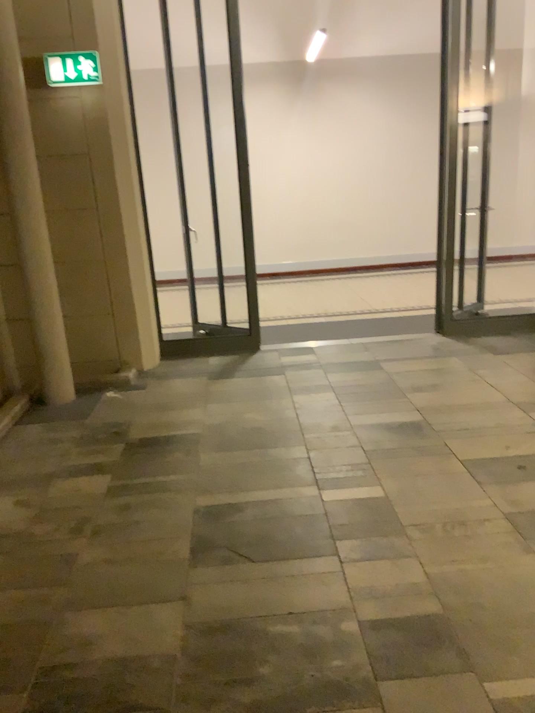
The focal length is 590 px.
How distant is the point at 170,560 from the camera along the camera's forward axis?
2.38 m

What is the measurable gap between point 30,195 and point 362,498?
2.87 meters

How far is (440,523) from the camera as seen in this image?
8.21 ft

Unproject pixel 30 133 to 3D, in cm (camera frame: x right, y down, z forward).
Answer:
(-168, -153, 423)

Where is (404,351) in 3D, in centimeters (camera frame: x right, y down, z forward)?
(111, 2, 478)

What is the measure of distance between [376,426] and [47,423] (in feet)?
6.84

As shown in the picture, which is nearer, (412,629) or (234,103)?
(412,629)

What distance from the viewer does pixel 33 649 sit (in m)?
1.95

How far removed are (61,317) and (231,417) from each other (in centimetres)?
178

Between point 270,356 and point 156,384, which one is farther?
point 270,356

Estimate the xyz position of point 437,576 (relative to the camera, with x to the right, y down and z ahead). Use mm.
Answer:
(631, 841, 2186)

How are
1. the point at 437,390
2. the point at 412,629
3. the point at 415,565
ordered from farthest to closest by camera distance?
1. the point at 437,390
2. the point at 415,565
3. the point at 412,629

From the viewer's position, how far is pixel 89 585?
88.6 inches

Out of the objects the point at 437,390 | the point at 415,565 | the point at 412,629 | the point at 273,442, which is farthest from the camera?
the point at 437,390

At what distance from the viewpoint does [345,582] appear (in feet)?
7.18

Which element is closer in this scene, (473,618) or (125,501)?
(473,618)

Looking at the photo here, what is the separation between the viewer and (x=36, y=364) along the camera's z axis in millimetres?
4594

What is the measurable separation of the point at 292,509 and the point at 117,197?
2.87m

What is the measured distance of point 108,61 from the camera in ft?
13.8

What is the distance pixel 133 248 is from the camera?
4730 mm

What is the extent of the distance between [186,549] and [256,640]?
596 millimetres

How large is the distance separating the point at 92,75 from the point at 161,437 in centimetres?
259

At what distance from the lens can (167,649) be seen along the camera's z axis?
76.1 inches
